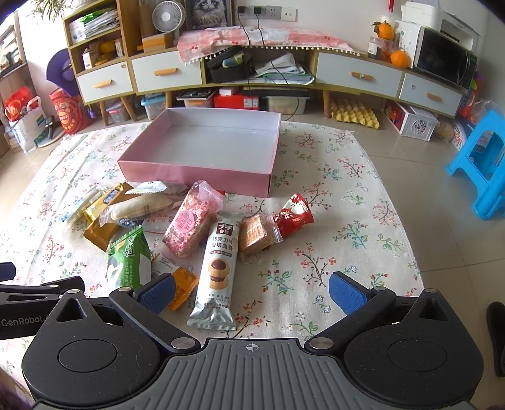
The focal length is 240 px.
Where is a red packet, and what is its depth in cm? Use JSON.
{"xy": [293, 217], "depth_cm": 27.7}
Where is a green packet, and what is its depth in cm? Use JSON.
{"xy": [129, 261], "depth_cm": 21.8}
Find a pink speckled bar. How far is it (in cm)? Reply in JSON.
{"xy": [192, 224], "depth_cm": 25.8}
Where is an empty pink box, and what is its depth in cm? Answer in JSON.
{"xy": [196, 172], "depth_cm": 32.1}
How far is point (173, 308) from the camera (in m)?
0.224
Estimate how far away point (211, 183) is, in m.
0.336
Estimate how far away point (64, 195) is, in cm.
34.3
